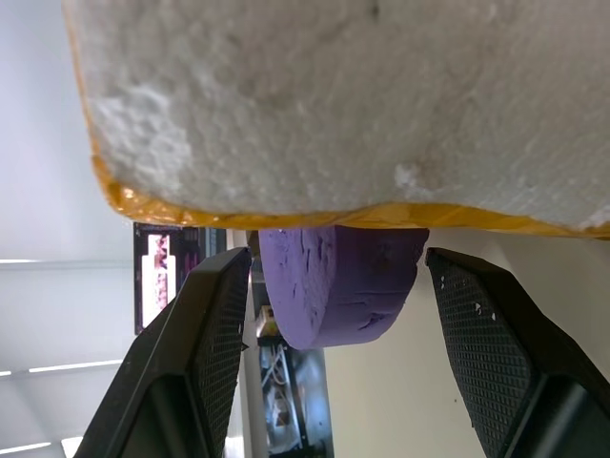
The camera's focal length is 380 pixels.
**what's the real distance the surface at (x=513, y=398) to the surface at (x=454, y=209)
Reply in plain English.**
Around 0.034 m, point to point.

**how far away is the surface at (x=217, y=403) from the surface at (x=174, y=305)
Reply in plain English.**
Estimated: 0.020 m.

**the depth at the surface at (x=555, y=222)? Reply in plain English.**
0.061 m, roughly.

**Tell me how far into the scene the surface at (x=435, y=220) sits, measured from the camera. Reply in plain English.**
The depth is 0.062 m.

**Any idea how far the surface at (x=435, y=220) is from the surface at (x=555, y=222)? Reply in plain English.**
Straight line: 0.019 m.

